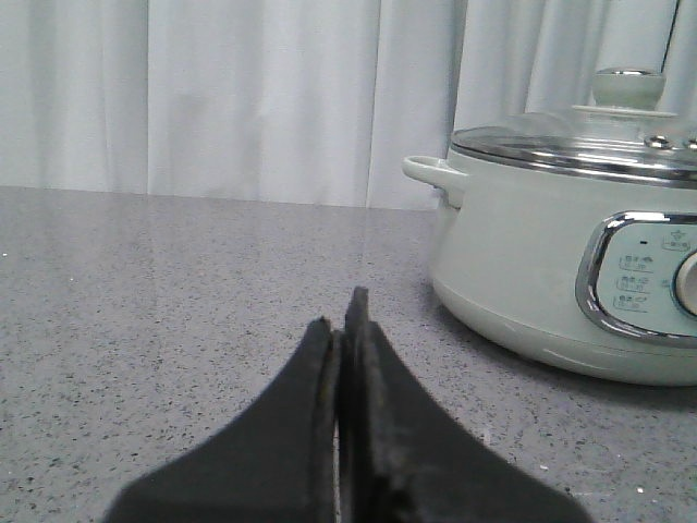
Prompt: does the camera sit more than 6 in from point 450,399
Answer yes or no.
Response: yes

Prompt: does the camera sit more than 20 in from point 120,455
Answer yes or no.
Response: no

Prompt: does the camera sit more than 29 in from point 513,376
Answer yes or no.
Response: no

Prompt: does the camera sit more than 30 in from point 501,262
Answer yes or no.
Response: no

